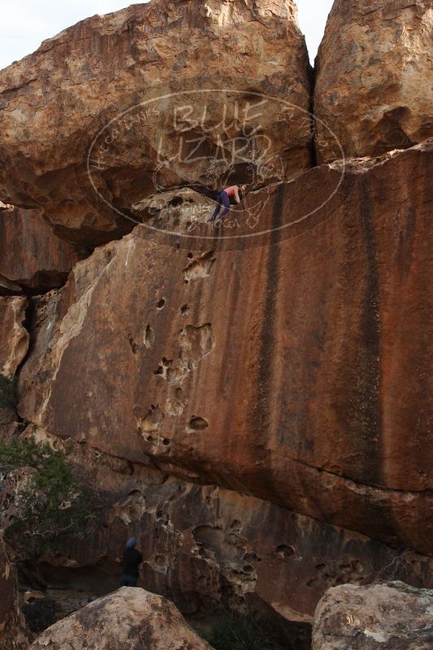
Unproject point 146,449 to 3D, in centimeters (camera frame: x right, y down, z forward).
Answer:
(-86, 154, 762)

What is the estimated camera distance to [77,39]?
9984 mm

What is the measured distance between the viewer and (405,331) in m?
5.65

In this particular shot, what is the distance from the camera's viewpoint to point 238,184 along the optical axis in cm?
976

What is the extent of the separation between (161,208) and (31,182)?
2914 millimetres

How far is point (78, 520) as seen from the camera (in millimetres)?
8023

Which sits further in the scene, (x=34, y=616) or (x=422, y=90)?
(x=422, y=90)

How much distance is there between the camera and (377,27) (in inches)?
326

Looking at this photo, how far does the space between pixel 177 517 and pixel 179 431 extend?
3.51 feet

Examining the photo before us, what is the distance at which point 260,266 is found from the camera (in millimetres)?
6938

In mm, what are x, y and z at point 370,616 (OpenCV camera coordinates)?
(1047, 1976, 4180)

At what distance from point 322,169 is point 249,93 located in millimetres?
3233

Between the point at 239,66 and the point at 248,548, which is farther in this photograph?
the point at 239,66

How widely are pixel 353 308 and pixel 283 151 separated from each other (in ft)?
13.8

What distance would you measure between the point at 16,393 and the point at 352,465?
739cm

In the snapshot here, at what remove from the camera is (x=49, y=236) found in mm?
13414

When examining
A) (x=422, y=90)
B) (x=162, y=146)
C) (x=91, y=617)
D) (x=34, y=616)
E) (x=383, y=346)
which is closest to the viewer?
(x=91, y=617)

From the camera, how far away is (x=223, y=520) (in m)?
7.07

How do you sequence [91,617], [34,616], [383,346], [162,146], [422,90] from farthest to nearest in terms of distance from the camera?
[162,146]
[422,90]
[34,616]
[383,346]
[91,617]

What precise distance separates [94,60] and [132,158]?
1632mm

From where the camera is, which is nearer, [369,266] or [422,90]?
[369,266]

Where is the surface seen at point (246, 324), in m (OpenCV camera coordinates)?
(0.34, 0.00, 6.87)

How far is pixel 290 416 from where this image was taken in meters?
6.27
